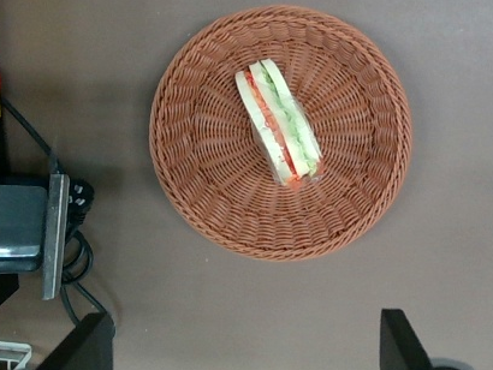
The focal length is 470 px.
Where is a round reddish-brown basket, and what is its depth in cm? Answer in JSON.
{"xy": [200, 188], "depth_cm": 56.1}
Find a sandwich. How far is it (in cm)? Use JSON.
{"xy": [278, 121], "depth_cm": 47.5}
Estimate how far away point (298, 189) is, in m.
0.57
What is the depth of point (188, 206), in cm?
54.0
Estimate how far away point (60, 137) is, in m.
0.57
